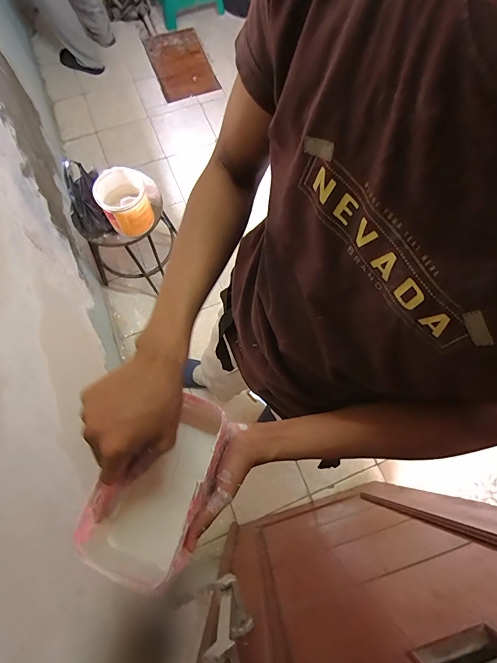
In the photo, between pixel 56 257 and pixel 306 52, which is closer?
pixel 306 52

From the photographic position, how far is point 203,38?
2.133 meters

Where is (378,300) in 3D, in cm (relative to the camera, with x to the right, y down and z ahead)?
(9.9, -2.4, 27.0)

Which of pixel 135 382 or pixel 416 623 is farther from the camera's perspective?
pixel 416 623

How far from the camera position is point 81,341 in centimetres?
117.3

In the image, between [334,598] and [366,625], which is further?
[334,598]

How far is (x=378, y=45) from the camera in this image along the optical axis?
0.628 feet

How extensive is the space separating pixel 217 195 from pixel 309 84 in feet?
0.598

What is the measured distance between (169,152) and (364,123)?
194.8cm

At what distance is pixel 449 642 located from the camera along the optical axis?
1.226 ft

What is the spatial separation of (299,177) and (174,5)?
2668mm

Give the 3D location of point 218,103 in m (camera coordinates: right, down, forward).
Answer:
(-0.165, -1.268, 1.993)

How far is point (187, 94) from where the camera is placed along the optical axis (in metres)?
2.054

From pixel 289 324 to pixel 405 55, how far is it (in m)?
0.242

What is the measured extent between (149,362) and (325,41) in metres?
0.283

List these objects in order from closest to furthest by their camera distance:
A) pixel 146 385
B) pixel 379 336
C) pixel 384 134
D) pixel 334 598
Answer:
pixel 384 134 < pixel 379 336 < pixel 146 385 < pixel 334 598

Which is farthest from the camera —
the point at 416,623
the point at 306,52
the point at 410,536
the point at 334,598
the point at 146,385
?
the point at 410,536

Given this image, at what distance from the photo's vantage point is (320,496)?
1.354 meters

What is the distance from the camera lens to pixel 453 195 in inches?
7.49

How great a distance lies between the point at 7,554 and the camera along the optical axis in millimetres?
523

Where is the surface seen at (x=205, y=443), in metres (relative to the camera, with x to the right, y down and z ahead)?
(-0.058, 0.154, 0.490)

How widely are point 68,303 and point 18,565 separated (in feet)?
2.527

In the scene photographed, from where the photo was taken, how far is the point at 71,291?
3.913 feet
